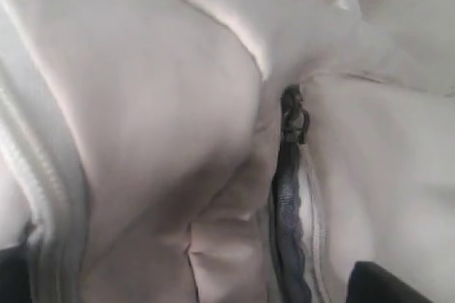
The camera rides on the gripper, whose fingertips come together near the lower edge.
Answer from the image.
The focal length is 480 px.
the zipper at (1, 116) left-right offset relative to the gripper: 4.2 cm left
